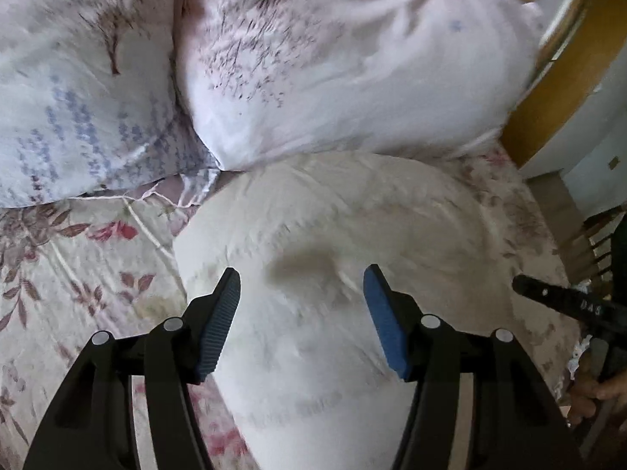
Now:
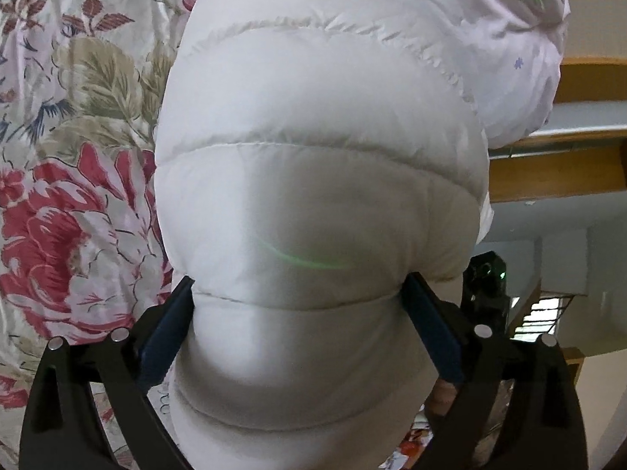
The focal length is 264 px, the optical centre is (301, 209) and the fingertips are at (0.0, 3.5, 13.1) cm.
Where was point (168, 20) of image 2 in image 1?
[173, 259]
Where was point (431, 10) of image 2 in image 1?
[332, 87]
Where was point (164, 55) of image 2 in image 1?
[185, 285]
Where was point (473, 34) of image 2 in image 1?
[387, 58]
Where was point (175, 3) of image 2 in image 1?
[169, 240]
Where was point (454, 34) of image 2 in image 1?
[370, 83]
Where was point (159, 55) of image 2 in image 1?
[183, 287]
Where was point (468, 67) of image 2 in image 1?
[414, 88]
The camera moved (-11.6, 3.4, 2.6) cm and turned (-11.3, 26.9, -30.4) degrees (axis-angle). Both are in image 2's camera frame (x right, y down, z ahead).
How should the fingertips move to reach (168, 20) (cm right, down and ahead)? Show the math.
Match in image 1: (173, 259)
Lens distortion: large, but it mostly cancels out here
With the camera's turn undone = (173, 259) rotated by (11.3, -26.9, 30.4) degrees = (-40, 67)
Shift in x = -40 - 168 = -208 px
Pixels from centre = -40 - 301 = -341 px
Depth = (focal length * move right - pixels from centre * move ahead) / shift = (264 * (-11.6) - (-341) * 2.6) / (-208) = (-3062.4 - (-886.6)) / (-208) = -2175.8 / (-208) = 10.5 cm
Right of the camera ≈ -7.5 cm
Down from the camera ≈ -10.5 cm
From the fingertips = (right, down, depth) - fingertips = (-7.5, -10.5, 10.5) - (0.0, 3.5, 13.1) = (-7.5, -14.0, -2.6) cm
Between the fingers? no
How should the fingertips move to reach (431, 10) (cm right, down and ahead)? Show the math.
Match in image 1: (332, 87)
Lens distortion: too large to triangulate
Depth ≈ 15.5 cm
Right of the camera ≈ 11.0 cm
Down from the camera ≈ -16.9 cm
From the fingertips = (right, down, depth) - fingertips = (11.0, -16.9, 15.5) - (0.0, 3.5, 13.1) = (11.0, -20.4, 2.4) cm
Between the fingers? no
